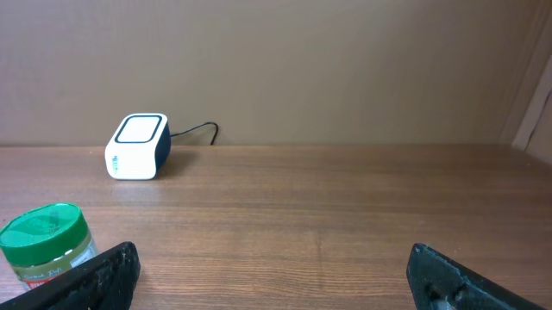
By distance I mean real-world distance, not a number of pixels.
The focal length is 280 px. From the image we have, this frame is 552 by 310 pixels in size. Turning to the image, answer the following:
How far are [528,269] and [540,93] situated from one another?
1.492 feet

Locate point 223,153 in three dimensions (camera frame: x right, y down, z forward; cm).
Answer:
(-10.6, -0.1, 60.3)

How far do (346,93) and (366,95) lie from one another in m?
0.045

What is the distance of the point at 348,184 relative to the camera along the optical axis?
48.8cm

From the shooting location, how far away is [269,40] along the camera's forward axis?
556 millimetres

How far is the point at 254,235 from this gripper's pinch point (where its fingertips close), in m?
0.290

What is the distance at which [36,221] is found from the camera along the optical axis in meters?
0.272

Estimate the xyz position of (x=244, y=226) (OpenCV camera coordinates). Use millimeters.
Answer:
(-40, 101, 392)

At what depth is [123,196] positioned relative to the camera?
0.458 metres

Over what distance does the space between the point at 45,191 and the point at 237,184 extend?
32.9cm

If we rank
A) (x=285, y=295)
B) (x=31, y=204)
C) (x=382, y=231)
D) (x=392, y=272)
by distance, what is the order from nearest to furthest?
1. (x=285, y=295)
2. (x=392, y=272)
3. (x=382, y=231)
4. (x=31, y=204)

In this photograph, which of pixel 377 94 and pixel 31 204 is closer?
pixel 31 204

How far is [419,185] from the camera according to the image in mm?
485

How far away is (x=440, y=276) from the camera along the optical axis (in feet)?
0.251

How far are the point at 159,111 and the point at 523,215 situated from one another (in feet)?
2.240

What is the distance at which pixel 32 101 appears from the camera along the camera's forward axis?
61.3cm

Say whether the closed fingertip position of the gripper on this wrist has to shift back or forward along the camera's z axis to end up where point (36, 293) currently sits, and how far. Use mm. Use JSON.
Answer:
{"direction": "back", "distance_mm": 34}

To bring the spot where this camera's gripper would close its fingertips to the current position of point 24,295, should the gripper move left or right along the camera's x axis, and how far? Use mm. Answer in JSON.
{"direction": "left", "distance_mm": 53}

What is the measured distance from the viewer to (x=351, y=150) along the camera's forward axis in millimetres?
619

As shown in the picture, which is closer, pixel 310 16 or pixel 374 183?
pixel 374 183

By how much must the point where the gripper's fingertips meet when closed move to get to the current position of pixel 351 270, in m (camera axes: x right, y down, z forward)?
(0.090, 0.099, 0.225)

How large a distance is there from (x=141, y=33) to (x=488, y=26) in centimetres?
68.3

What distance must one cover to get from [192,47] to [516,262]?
61.5 cm

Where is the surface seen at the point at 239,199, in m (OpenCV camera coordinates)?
(-0.054, 0.072, 0.449)

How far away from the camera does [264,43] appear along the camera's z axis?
21.95 inches

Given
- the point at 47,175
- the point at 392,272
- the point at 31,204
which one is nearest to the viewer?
the point at 392,272

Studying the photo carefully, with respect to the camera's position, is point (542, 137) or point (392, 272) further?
point (542, 137)
